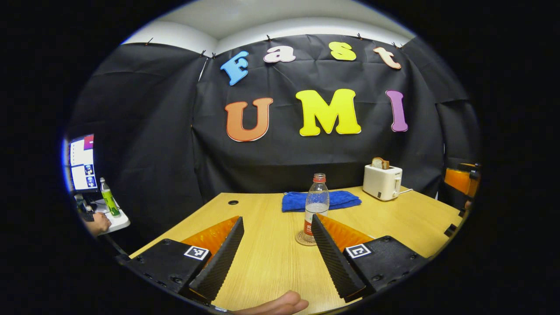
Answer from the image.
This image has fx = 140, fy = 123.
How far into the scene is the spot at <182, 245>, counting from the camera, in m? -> 0.063 m
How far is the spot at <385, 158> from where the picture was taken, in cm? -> 64.6 cm
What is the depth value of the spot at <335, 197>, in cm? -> 55.8 cm
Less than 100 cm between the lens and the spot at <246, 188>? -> Yes
